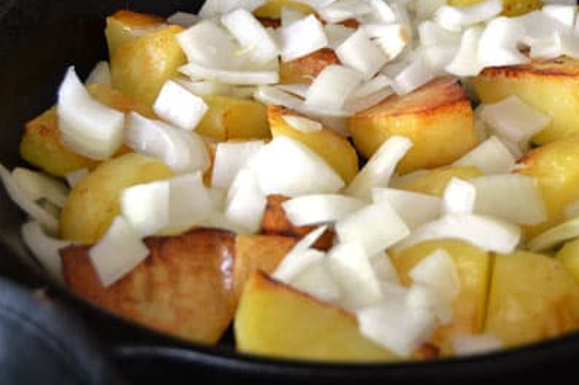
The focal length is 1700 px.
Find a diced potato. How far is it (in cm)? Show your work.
Position in the image: (298, 325)
Edge pixels: (238, 306), (398, 358)
Size in pixels = sqrt((398 - 238)^2 + (358 - 306)^2) = 168 px
Actual size: about 4.5 cm
Distance = focal length * actual size / size in pixels = 1700 * 4.5 / 168 = 45.5 cm
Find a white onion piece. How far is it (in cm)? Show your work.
Position in the image: (468, 232)
Edge pixels: (401, 241), (519, 234)
Size in pixels = sqrt((519 - 401)^2 + (241 - 234)^2) = 118 px
Actual size: about 3.5 cm
Distance = focal length * actual size / size in pixels = 1700 * 3.5 / 118 = 50.4 cm
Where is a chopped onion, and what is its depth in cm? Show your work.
Position in the image: (86, 120)
Edge pixels: (61, 82), (110, 156)
Size in pixels = sqrt((110 - 61)^2 + (156 - 82)^2) = 89 px
Actual size: about 2.8 cm
Distance = focal length * actual size / size in pixels = 1700 * 2.8 / 89 = 53.5 cm
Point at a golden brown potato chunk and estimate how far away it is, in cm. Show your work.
Position in the image: (168, 285)
Edge pixels: (66, 280), (232, 288)
Size in pixels = sqrt((232 - 66)^2 + (288 - 280)^2) = 166 px
Actual size: about 4.8 cm
Distance = focal length * actual size / size in pixels = 1700 * 4.8 / 166 = 49.2 cm
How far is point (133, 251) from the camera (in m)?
0.495
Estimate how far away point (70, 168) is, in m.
0.549
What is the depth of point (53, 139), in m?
0.545
